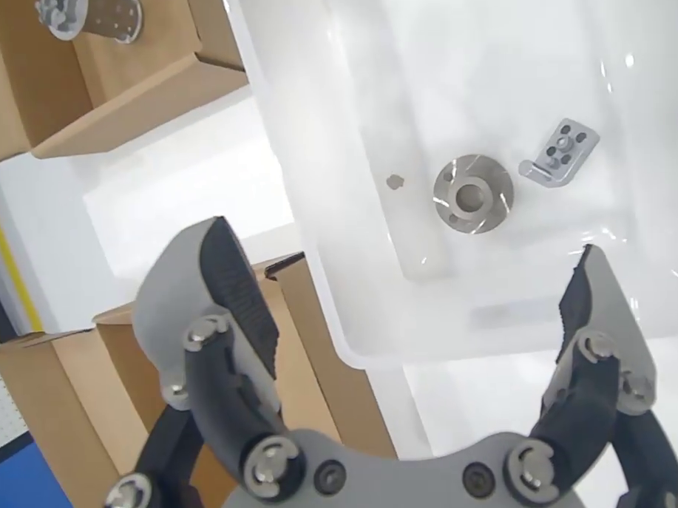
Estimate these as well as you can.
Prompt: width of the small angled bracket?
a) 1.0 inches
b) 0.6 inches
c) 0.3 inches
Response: a) 1.0 inches

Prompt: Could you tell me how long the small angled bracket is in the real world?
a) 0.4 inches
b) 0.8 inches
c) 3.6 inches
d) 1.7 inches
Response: d) 1.7 inches

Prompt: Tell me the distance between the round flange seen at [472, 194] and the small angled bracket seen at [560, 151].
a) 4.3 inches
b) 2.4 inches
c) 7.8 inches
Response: b) 2.4 inches

